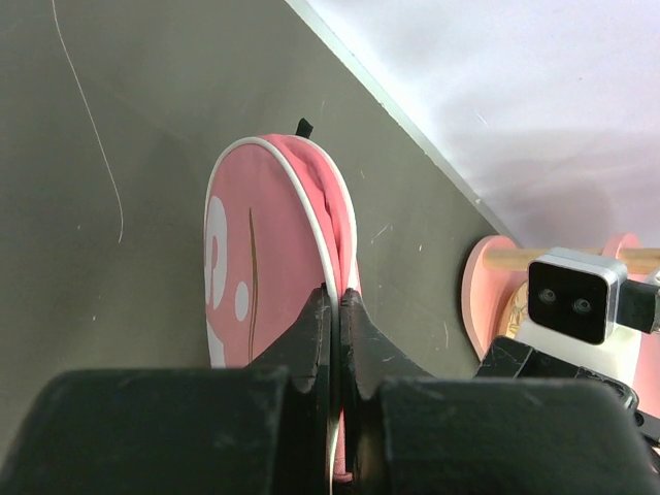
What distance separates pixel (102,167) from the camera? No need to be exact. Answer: 11 inches
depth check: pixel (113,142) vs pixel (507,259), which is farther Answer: pixel (507,259)
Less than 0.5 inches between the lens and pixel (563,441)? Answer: no
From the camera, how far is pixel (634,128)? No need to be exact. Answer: 17 inches
